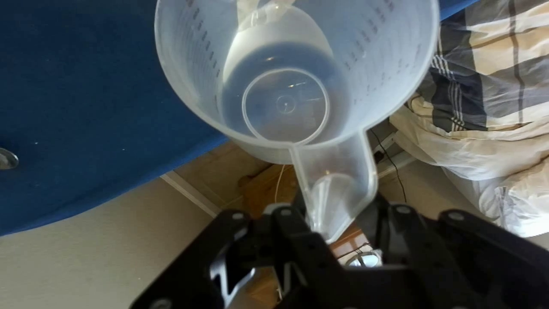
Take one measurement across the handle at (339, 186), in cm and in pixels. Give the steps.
Physical size ≈ 3.5 cm
Opposite edges: (303, 196), (377, 177)
Size in the image = sqrt((377 - 303)^2 + (196 - 177)^2) = 76 px
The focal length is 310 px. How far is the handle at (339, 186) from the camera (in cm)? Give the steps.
Depth = focal length * physical size / size in the image = 310 * 3.5 / 76 = 14.3 cm
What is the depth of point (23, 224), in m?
0.411
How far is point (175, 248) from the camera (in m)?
1.205
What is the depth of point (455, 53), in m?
0.761
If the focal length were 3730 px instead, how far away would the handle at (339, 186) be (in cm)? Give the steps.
Depth = focal length * physical size / size in the image = 3730 * 3.5 / 76 = 171.8 cm
